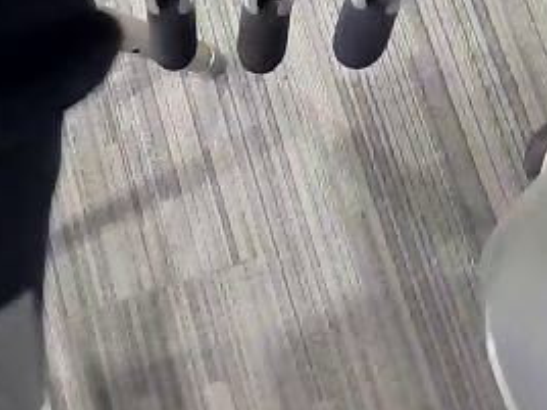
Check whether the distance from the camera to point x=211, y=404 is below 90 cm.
yes

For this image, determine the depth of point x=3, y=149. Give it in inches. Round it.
~2 in

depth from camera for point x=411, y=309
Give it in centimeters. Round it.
~64 cm

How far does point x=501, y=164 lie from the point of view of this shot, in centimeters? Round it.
~60 cm

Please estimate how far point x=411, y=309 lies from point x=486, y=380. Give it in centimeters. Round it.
~9 cm

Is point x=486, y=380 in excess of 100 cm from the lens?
no

